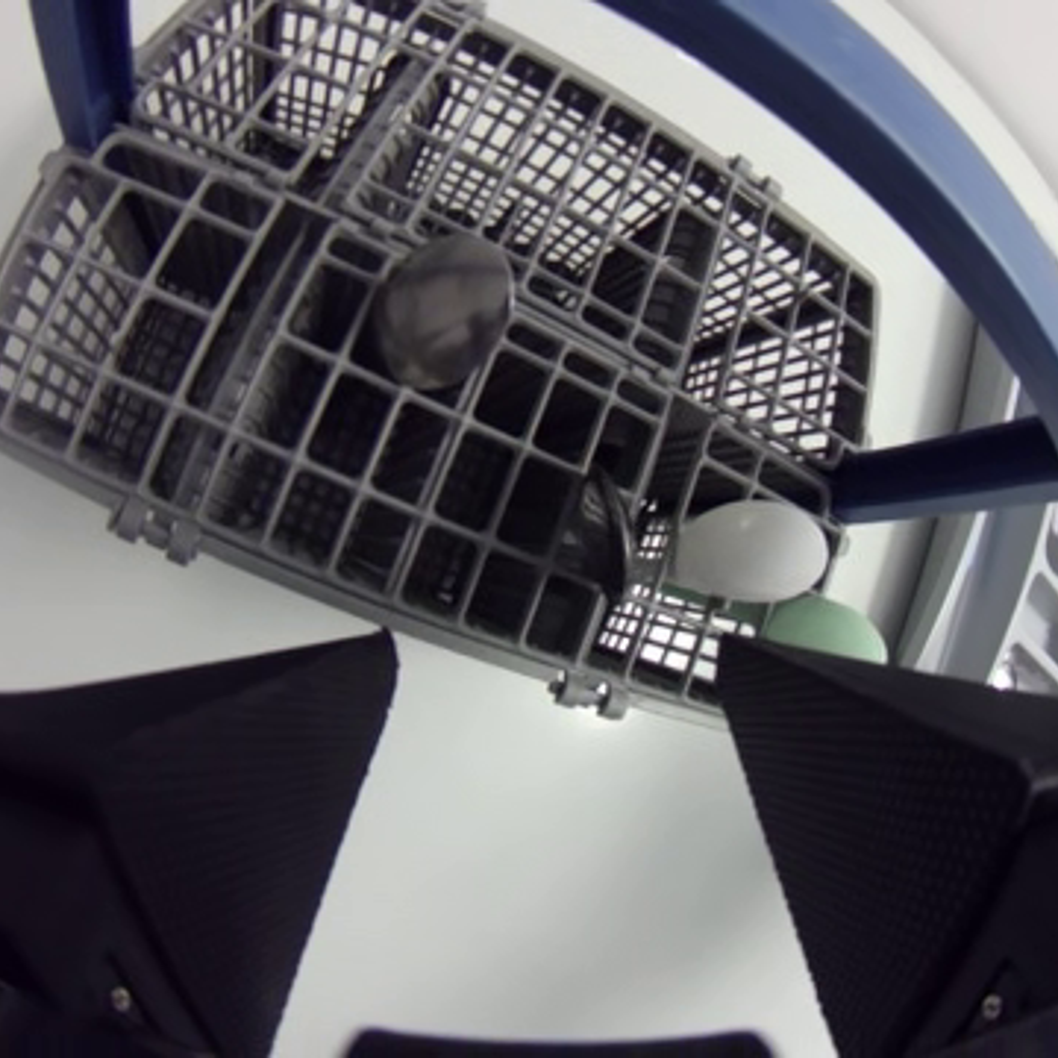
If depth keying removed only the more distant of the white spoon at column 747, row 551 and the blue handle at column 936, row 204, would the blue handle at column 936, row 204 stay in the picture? yes
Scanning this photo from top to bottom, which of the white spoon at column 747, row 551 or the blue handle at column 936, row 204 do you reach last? the white spoon
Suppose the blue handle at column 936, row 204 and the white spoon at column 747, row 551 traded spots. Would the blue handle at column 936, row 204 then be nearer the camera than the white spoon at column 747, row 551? no
